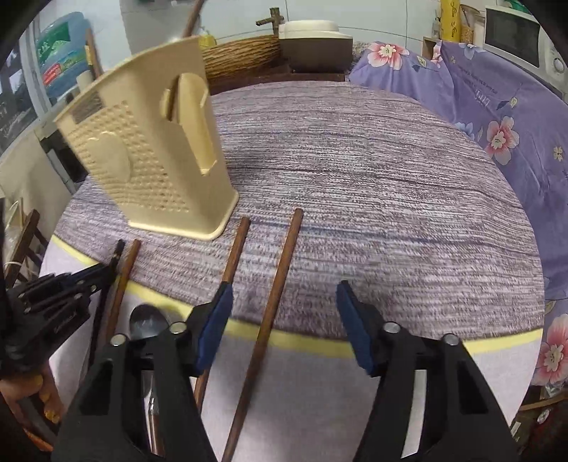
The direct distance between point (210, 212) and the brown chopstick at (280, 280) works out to 7.8cm.
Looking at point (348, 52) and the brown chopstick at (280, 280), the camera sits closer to the brown chopstick at (280, 280).
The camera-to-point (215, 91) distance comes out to 61.1cm.
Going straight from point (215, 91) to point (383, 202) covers 69.5cm.
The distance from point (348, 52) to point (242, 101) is 40.8cm.
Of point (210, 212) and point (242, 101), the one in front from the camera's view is point (210, 212).
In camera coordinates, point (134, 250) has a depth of 18.1cm.
